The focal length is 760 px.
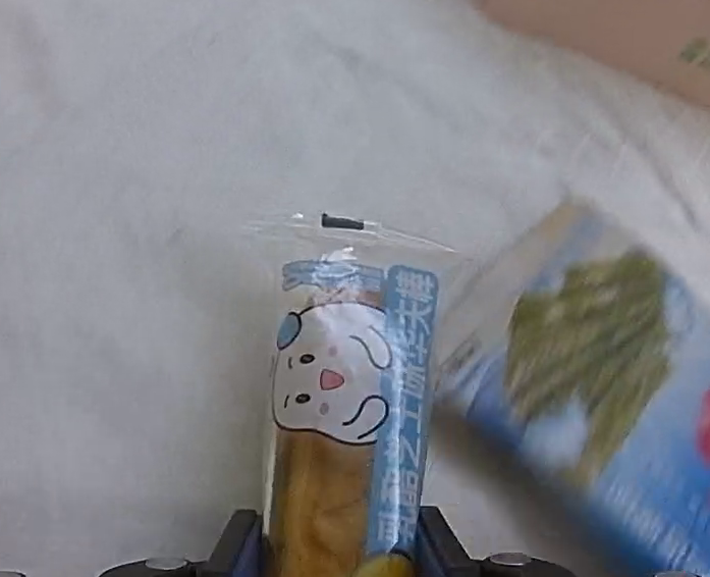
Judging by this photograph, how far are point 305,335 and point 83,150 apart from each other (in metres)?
0.102

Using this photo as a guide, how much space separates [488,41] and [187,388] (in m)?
0.168

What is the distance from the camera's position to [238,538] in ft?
0.401

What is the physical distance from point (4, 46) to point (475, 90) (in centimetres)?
15.5

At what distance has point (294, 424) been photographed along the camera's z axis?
137 mm

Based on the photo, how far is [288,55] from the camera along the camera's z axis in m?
0.237

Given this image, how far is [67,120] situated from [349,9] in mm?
106

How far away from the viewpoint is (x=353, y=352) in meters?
0.141

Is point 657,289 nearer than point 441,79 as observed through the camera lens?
Yes

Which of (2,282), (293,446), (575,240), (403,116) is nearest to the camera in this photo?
(293,446)

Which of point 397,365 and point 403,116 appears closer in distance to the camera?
point 397,365

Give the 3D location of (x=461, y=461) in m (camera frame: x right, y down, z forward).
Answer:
(0.028, 0.045, 0.194)

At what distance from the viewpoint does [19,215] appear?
0.621 feet

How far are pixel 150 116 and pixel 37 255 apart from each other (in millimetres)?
55

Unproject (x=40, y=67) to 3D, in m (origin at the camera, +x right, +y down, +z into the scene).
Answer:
(-0.094, -0.068, 0.211)

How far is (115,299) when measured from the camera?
0.187 m

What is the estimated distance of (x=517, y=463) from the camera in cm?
17.9

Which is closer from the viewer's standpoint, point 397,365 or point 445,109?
point 397,365

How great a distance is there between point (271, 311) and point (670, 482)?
0.111 m

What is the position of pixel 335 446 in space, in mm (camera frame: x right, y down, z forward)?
(-3, 28, 135)

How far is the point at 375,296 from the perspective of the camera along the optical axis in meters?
0.148

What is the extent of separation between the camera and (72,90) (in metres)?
0.210

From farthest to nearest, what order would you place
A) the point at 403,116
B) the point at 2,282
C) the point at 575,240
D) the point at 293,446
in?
the point at 403,116
the point at 575,240
the point at 2,282
the point at 293,446
